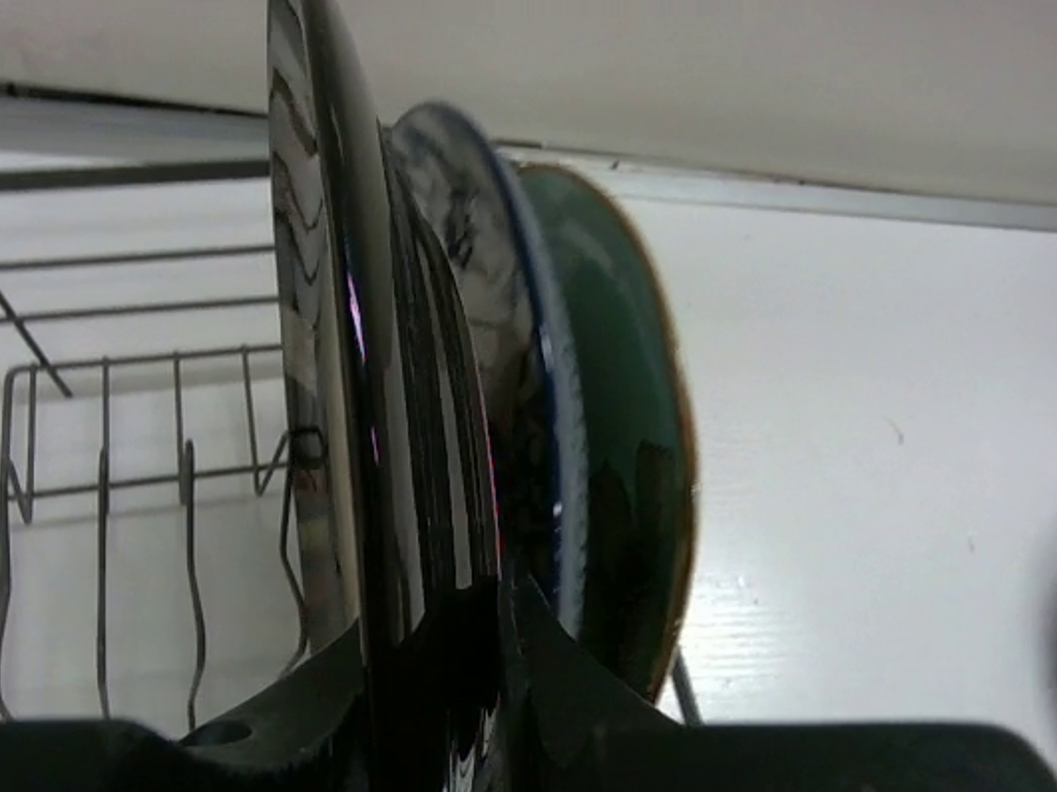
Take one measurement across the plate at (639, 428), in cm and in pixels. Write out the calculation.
Real size ≈ 12.7 cm
Opposite edges: (591, 184), (659, 691)
Size in pixels = √((659 − 591)² + (691 − 184)²) = 512 px
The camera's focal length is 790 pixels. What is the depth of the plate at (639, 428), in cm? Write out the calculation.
Distance = focal length × real size / size in pixels = 790 × 12.7 / 512 = 19.6 cm
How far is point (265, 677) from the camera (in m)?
0.324
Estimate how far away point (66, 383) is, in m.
0.366
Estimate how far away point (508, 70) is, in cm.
44.0
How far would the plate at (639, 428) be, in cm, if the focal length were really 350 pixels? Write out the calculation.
Distance = focal length × real size / size in pixels = 350 × 12.7 / 512 = 8.7 cm
